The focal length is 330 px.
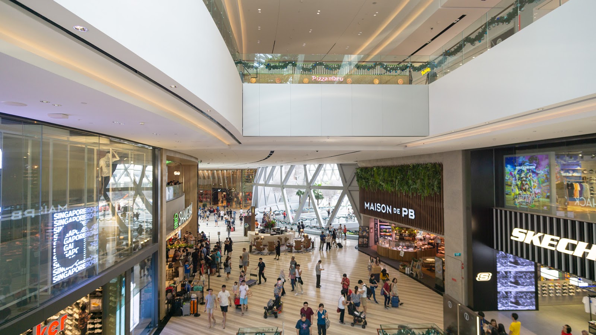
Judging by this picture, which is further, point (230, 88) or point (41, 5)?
point (230, 88)

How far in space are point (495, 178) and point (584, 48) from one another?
714 centimetres

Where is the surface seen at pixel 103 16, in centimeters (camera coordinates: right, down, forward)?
(-147, -114, 246)

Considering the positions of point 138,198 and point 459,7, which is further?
point 459,7

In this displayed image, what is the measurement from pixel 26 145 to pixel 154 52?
2856mm

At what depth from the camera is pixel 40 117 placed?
14.9 ft

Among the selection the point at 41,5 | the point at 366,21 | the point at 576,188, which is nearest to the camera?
the point at 41,5

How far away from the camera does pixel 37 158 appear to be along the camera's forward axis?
4844 millimetres

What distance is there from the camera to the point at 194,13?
4.52 meters

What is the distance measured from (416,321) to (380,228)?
989 cm

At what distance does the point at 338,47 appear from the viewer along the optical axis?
18203mm

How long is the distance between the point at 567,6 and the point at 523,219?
6.65 metres

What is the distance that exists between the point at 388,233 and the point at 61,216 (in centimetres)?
1724

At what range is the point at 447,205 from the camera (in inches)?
476

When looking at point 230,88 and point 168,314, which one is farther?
point 168,314

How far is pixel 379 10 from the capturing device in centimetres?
1374

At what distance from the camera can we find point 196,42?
4.66m

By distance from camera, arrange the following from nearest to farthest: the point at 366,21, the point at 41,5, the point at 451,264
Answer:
the point at 41,5, the point at 451,264, the point at 366,21

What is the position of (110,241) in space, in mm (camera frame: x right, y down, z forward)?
(-4018, 1581, 6965)

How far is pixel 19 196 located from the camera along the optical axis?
4523 mm

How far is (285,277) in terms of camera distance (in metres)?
14.3

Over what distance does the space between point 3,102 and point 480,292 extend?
12775 mm

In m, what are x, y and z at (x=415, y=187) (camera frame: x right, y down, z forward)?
(5.09, 0.85, 14.15)
